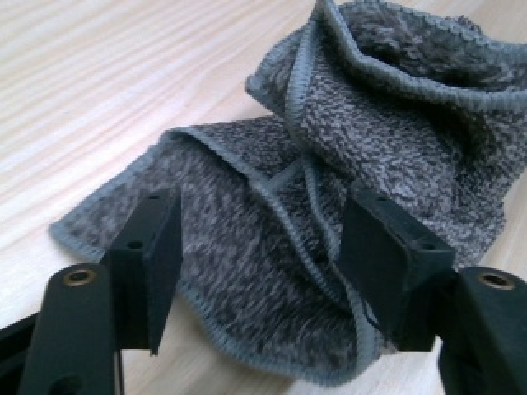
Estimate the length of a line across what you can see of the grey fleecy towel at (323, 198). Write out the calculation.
Real size ≈ 12.0 cm
Endpoints: (194, 308), (507, 44)
Size in pixels = √((507 - 194)² + (308 - 44)²) = 409 px
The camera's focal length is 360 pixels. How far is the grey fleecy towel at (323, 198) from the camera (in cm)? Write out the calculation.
Distance from the camera = focal length · real size / size in pixels = 360 · 12.0 / 409 = 10.6 cm
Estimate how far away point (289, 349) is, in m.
0.102
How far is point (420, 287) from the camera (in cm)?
7.0
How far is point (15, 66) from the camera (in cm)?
17.6
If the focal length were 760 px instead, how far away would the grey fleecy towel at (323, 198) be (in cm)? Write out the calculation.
Distance from the camera = focal length · real size / size in pixels = 760 · 12.0 / 409 = 22.3 cm
